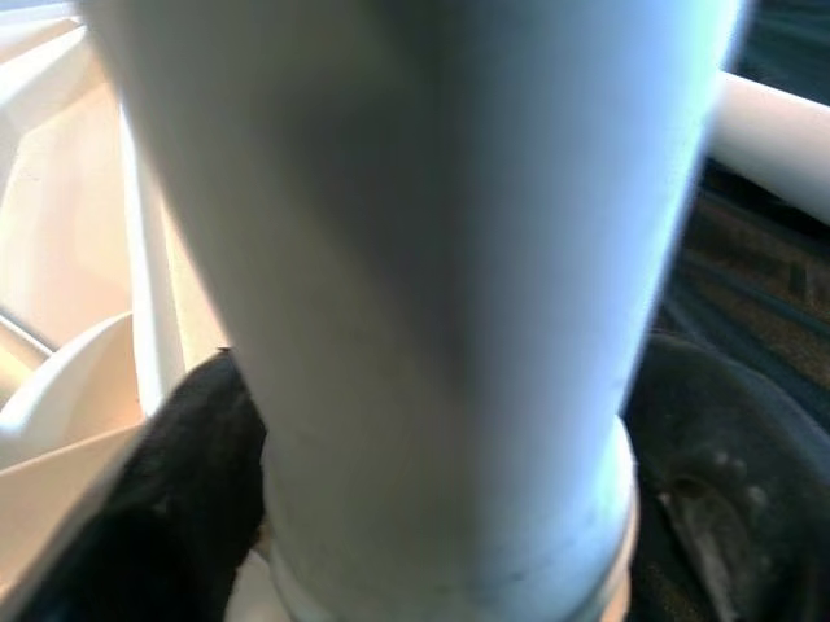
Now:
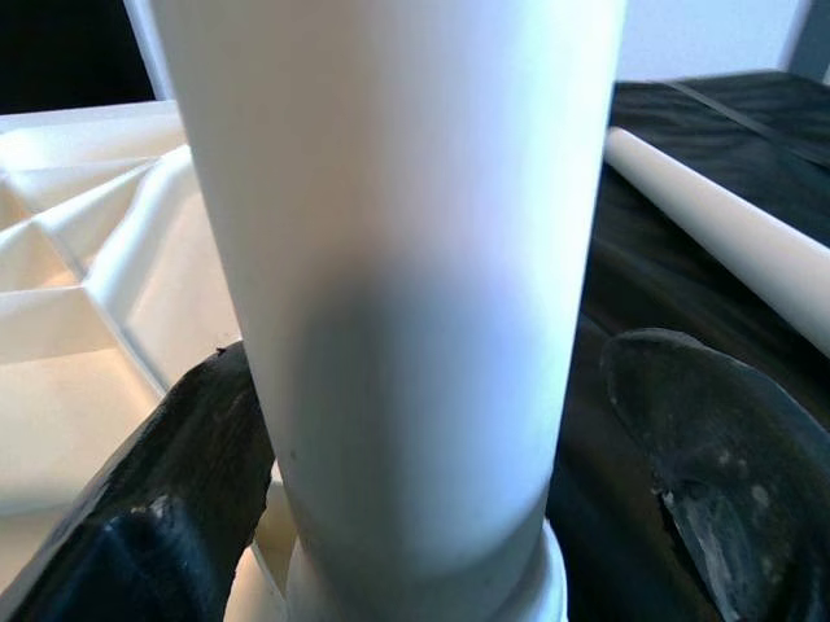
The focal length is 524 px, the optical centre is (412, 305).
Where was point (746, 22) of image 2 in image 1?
out of view
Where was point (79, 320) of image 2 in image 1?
out of view
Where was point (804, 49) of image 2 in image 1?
out of view
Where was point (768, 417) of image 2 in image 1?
on the gripper
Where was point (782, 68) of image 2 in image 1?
out of view
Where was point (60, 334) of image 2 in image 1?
out of view
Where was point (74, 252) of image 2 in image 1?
out of view
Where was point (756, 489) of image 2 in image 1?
on the gripper
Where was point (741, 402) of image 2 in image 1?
on the gripper
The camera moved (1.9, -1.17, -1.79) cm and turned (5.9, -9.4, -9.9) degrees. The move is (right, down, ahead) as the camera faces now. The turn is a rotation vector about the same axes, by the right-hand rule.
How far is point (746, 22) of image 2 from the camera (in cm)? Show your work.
Same point in image 1: out of view, so can't triangulate
Estimated depth ≈ 59.8 cm
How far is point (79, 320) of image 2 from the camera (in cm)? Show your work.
Same point in image 1: out of view, so can't triangulate
Estimated depth ≈ 22.4 cm
